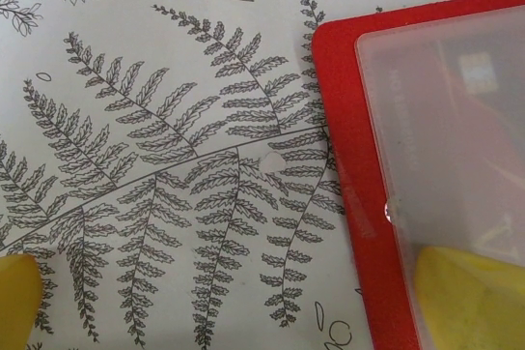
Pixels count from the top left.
Right or left: which way to slide the gripper toward the red cover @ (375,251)? Tell me briefly. Right!
